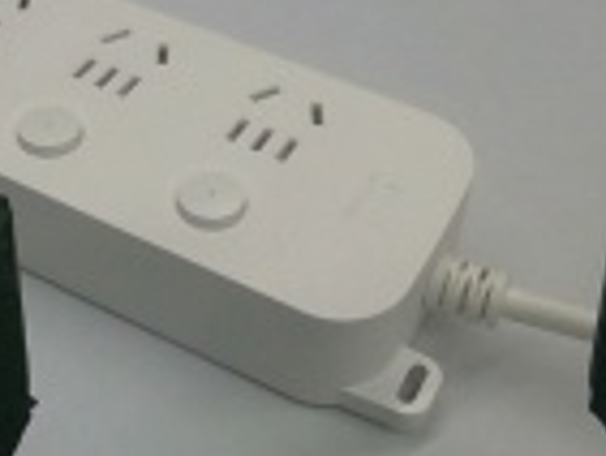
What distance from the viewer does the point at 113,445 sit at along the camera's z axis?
0.19 meters

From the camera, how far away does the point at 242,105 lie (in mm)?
220

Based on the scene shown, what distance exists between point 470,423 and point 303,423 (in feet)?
0.12

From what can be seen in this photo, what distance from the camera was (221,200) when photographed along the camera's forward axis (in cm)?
19.7

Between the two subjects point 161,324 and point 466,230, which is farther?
point 466,230

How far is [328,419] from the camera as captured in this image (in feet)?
0.66

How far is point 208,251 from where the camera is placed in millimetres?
190

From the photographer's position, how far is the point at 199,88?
8.79 inches

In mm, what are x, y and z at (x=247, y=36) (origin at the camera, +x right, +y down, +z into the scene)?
(-17, -58, 289)

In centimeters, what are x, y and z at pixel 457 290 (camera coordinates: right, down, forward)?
(3.3, 1.4, 20.3)

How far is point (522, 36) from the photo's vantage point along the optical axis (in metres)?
0.30

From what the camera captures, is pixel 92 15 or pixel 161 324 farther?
pixel 92 15

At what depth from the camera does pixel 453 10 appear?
1.005 ft

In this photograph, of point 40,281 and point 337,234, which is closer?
point 337,234

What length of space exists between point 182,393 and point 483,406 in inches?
2.63

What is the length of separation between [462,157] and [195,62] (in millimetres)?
68

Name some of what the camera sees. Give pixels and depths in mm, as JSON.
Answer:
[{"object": "strip", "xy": [70, 144], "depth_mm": 206}]

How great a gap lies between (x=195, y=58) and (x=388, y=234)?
70 millimetres
